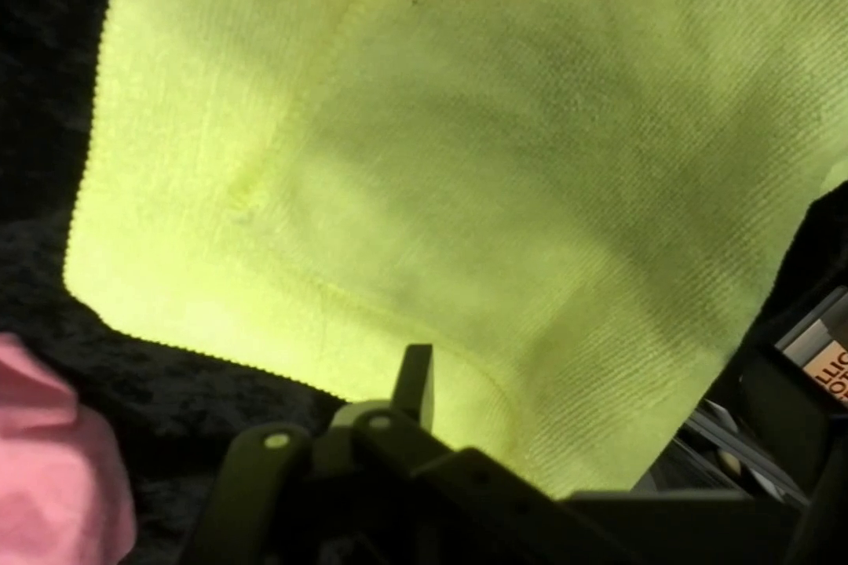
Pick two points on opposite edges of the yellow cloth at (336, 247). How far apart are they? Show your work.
Real size ~ 20.2 cm
Edges: (69, 247), (786, 247)
Apparent size = 786 - 69 = 717 px
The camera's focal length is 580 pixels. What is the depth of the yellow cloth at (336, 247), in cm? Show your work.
Depth = focal length * real size / apparent size = 580 * 20.2 / 717 = 16.3 cm
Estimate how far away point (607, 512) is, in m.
0.092
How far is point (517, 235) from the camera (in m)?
0.172
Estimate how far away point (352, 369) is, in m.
0.192
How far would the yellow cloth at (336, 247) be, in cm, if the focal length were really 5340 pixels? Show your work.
Depth = focal length * real size / apparent size = 5340 * 20.2 / 717 = 150.4 cm
